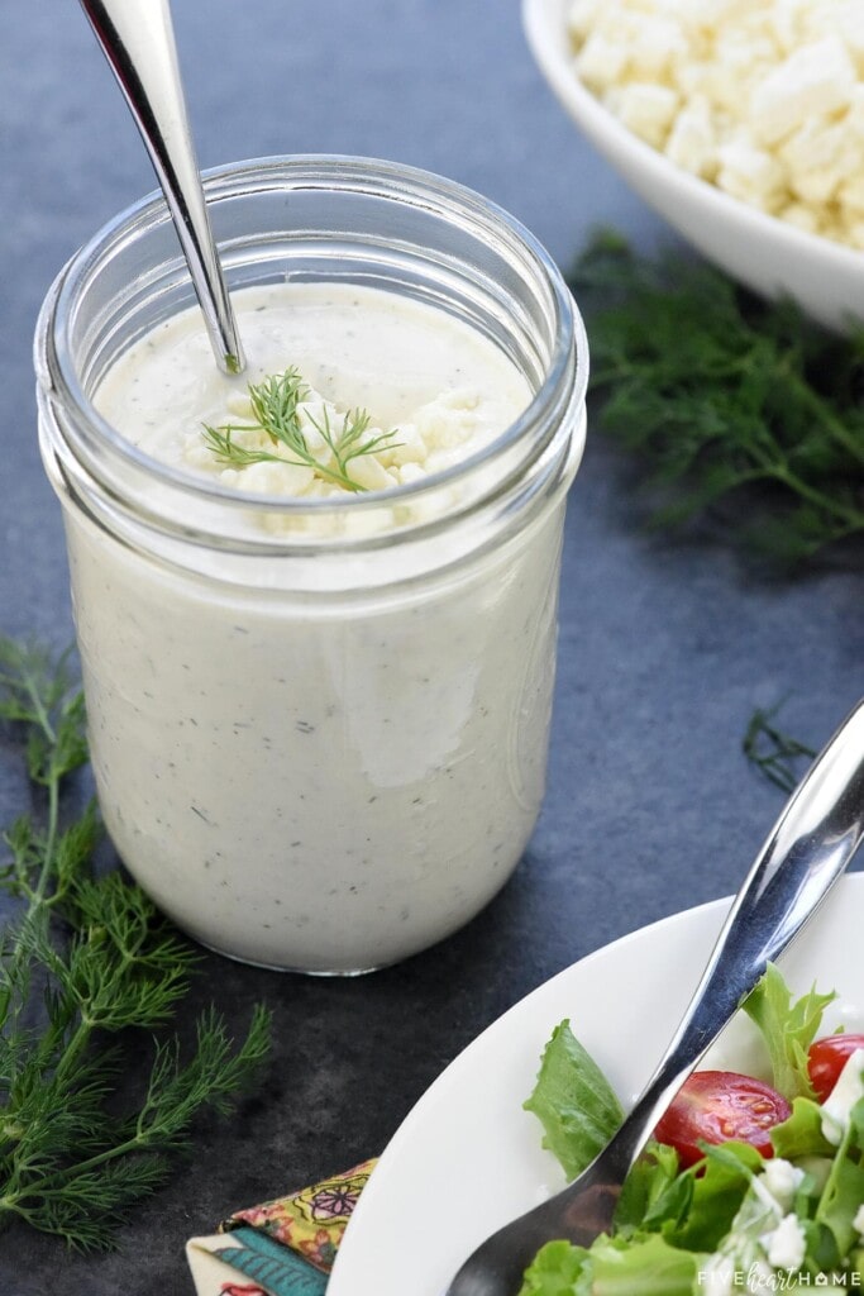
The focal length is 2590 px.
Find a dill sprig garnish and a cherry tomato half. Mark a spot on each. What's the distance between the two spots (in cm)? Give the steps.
Dill sprig garnish: at (291, 433), depth ≈ 39.8 cm
Cherry tomato half: at (720, 1114), depth ≈ 39.9 cm
Gap across the image ≈ 12.4 cm
Depth gap = 39.9 - 39.8 = 0.1 cm
Distance = sqrt(gap across the image^2 + depth gap^2) = sqrt(12.4^2 + 0.1^2) = 12.4 cm
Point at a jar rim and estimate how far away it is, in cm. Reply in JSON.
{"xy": [316, 177], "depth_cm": 43.4}
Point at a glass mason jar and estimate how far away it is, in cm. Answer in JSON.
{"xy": [320, 616], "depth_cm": 39.1}
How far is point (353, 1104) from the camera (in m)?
0.448
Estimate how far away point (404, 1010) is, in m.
0.462
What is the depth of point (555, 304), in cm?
40.5
